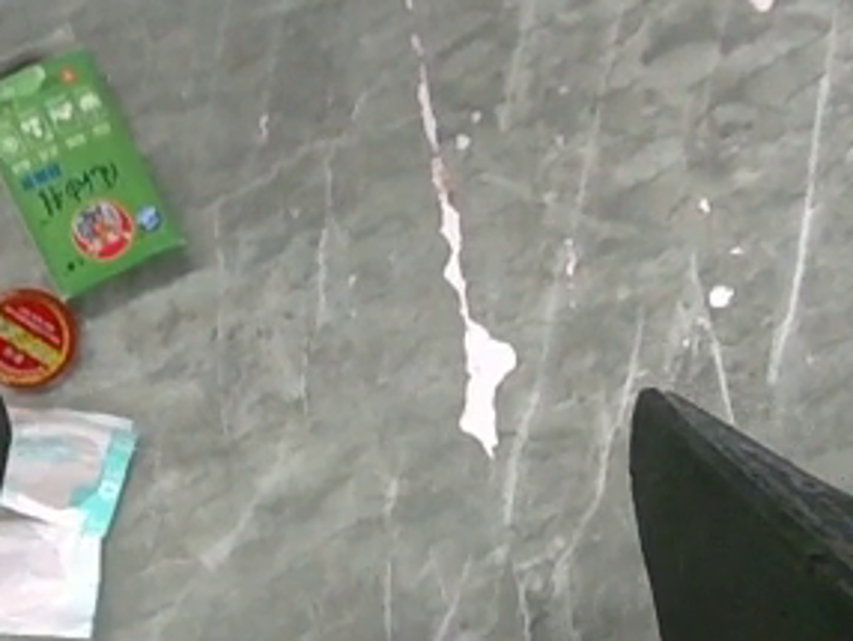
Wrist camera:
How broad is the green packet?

I'd put it at 3.3 cm.

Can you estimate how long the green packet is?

around 5.8 cm

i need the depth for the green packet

Maybe 29.0 cm.

